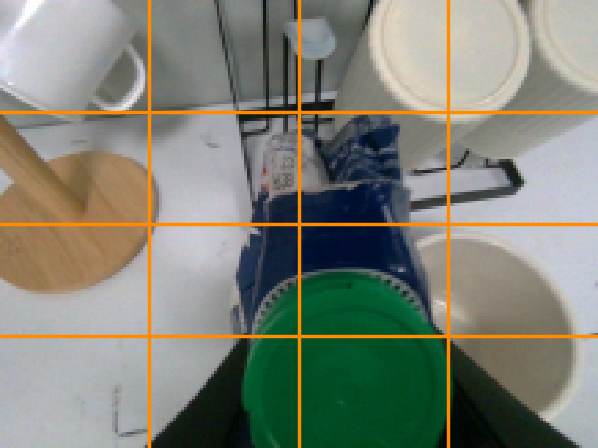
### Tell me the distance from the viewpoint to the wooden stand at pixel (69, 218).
It's about 275 millimeters away.

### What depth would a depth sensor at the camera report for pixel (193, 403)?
Close to 64 millimeters.

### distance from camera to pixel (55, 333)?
Around 252 millimeters.

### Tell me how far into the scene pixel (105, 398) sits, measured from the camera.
Maybe 233 millimeters.

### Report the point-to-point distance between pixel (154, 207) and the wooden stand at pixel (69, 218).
I get 60 millimeters.

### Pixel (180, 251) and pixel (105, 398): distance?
Approximately 108 millimeters.

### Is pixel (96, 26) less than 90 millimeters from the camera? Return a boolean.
false

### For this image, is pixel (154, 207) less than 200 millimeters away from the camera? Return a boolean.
false

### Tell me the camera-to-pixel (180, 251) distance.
285 millimeters from the camera.

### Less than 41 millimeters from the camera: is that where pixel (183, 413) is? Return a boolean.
false

